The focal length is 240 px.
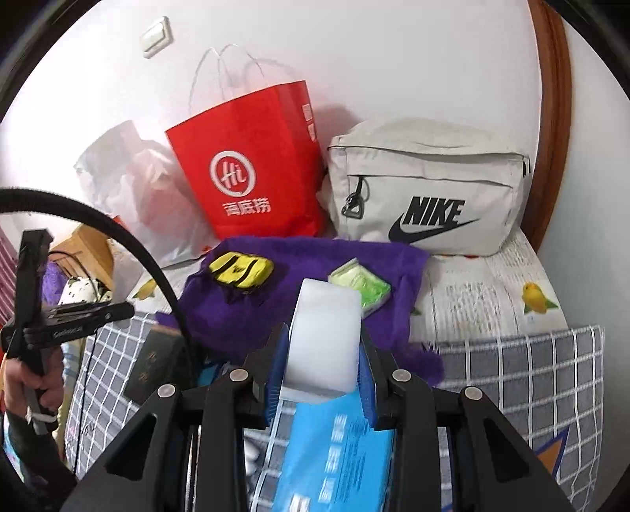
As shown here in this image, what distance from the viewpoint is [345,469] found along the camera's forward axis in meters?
0.14

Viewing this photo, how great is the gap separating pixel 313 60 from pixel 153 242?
460mm

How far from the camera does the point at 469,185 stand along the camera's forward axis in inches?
11.29

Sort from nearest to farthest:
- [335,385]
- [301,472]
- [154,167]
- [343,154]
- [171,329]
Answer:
1. [335,385]
2. [301,472]
3. [171,329]
4. [343,154]
5. [154,167]

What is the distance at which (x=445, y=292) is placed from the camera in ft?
1.01

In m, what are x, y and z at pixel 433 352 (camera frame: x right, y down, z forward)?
(0.123, 0.092, 0.231)

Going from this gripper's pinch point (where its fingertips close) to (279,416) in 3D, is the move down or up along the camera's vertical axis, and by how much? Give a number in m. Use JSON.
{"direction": "down", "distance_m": 0.131}

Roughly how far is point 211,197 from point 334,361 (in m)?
0.40

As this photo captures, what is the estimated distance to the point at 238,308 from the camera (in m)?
0.35

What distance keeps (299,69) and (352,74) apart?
0.317ft

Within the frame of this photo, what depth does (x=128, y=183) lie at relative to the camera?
31.4cm

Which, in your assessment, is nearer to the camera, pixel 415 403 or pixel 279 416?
pixel 415 403

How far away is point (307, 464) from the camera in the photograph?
14.9 centimetres

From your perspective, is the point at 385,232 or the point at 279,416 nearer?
the point at 279,416

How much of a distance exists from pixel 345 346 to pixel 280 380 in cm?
3.1

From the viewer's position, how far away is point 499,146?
0.849ft

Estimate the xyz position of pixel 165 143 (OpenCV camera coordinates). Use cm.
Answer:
(-38.5, -30.8, 45.1)

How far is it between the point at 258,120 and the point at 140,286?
0.45 meters

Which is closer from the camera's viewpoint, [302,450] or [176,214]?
[302,450]

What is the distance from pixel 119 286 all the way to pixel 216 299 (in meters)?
0.18

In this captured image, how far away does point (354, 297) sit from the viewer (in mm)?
120

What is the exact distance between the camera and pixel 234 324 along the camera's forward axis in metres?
0.33

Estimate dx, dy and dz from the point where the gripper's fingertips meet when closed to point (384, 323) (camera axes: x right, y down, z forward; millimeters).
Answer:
(78, 31, 157)

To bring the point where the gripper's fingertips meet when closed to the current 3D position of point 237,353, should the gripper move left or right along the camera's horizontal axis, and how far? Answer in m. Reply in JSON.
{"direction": "left", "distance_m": 0.099}

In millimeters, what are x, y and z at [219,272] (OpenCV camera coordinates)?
(-166, 7, 375)

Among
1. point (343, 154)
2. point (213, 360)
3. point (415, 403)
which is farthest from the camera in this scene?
point (343, 154)

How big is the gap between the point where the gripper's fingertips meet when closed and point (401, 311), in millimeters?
168
